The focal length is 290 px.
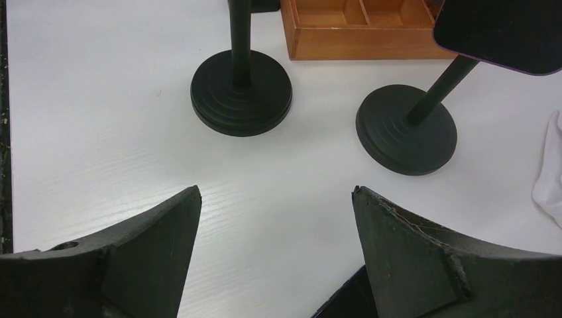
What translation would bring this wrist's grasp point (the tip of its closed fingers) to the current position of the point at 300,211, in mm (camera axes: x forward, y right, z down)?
(123, 22, 32)

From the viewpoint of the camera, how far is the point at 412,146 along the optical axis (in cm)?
29.8

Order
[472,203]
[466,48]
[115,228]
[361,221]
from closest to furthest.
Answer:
1. [115,228]
2. [361,221]
3. [466,48]
4. [472,203]

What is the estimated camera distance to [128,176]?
0.271 meters

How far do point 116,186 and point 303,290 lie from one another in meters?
0.194

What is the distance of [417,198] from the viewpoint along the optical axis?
29.1cm

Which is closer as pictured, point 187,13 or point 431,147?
point 431,147

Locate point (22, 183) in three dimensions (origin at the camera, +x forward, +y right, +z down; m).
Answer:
(0.260, -0.235, 0.022)

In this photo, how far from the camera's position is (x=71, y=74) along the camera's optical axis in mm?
316

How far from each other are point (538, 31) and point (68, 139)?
371 mm

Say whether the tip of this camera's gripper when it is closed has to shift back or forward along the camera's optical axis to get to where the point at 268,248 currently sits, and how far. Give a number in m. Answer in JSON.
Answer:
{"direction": "forward", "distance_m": 0.106}

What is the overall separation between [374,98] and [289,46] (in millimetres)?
122

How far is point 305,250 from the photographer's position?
258mm

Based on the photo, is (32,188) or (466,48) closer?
(466,48)

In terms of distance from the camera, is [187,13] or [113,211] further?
[187,13]

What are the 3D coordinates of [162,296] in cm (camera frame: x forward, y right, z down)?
(10.0, -4.1, 4.8)

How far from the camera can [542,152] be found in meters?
0.332

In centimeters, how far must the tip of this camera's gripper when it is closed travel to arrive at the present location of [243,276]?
12.8

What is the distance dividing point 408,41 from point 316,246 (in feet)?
0.887

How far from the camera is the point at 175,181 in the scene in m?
0.274

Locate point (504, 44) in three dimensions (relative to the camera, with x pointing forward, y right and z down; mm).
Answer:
(156, 123, -63)

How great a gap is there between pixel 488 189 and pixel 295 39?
26.7 centimetres

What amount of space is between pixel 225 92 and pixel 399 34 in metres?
0.216

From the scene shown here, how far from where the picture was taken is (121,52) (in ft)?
1.102

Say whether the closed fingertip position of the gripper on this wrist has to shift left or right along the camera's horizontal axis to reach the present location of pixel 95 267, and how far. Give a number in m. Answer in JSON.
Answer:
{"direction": "left", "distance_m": 0.040}

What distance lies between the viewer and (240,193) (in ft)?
0.902

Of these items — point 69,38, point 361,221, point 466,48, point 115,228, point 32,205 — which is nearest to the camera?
point 115,228
